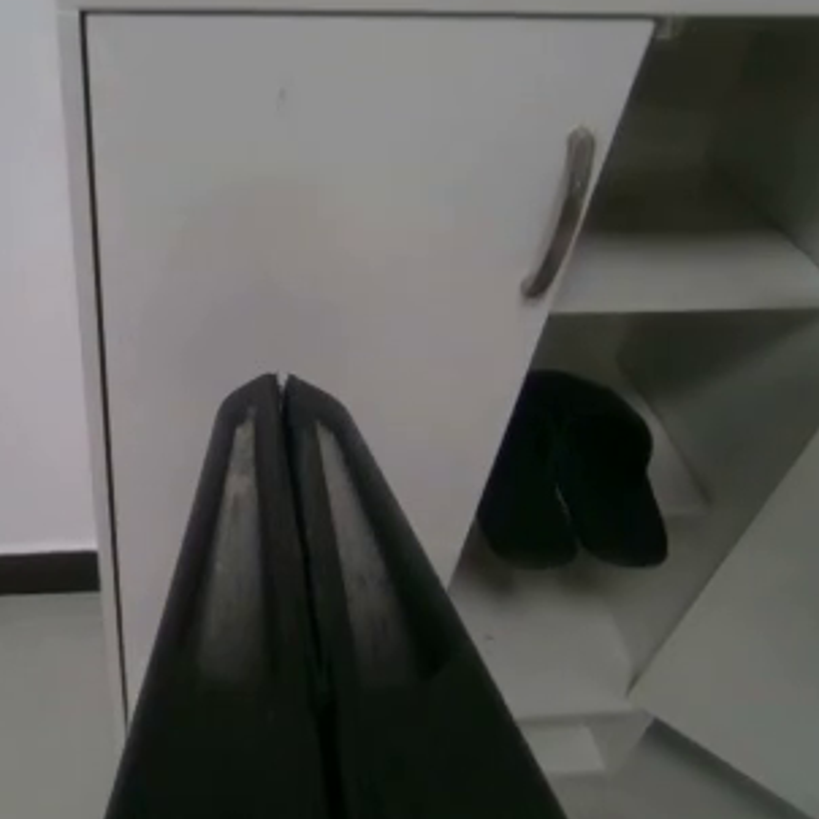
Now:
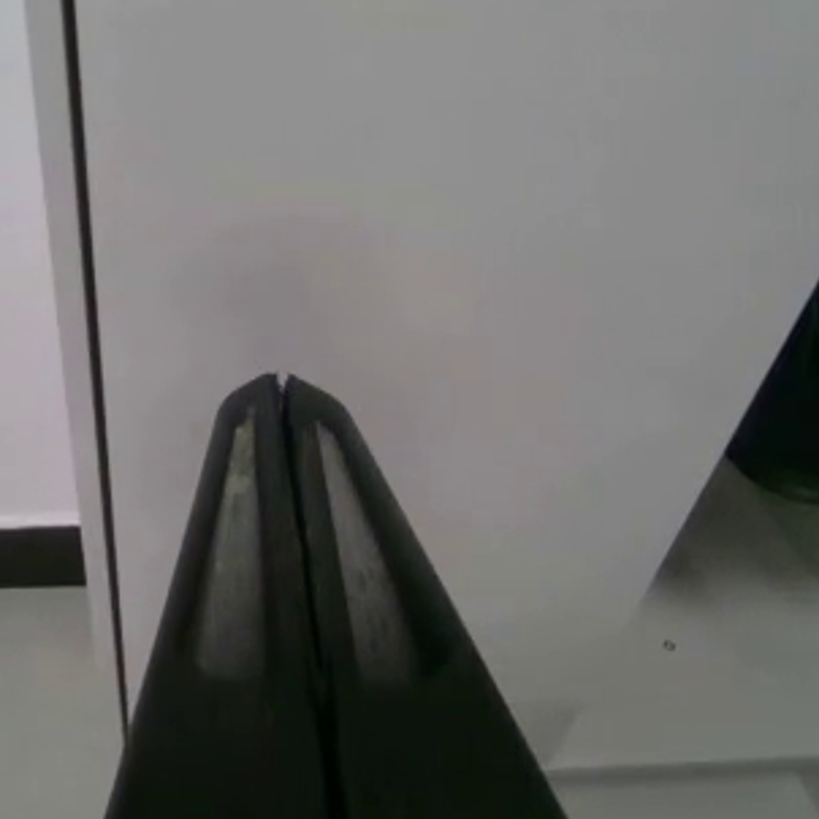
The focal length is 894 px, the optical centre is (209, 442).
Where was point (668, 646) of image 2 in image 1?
[489, 639]
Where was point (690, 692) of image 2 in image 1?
[499, 670]
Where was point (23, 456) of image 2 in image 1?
[48, 504]
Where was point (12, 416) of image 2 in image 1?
[42, 478]
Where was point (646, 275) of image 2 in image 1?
[406, 480]
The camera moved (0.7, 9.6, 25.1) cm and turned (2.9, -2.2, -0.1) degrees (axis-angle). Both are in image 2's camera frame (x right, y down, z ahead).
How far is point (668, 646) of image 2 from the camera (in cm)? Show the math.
In image 1: (489, 639)
Lens distortion: small
Corrected for the turn = (489, 639) rotated by (-2.9, 2.2, 0.1) degrees = (531, 690)
Shift in x = 531 − 668 = -137 px
Pixels from centre = 531 − 209 = 322 px
Depth = (focal length × move right − pixels from centre × move ahead) ÷ shift = (894 × 0.7 − 322 × 25.1) ÷ (-137) = (625.8 − 8082.2) ÷ (-137) = -7456.4 ÷ (-137) = 54.4 cm
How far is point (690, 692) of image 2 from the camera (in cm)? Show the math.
In image 1: (499, 670)
Lens distortion: small
Corrected for the turn = (499, 670) rotated by (-2.9, 2.2, 0.1) degrees = (542, 723)
Shift in x = 542 − 690 = -148 px
Pixels from centre = 542 − 209 = 333 px
Depth = (focal length × move right − pixels from centre × move ahead) ÷ shift = (894 × 0.7 − 333 × 25.1) ÷ (-148) = (625.8 − 8358.3) ÷ (-148) = -7732.5 ÷ (-148) = 52.2 cm
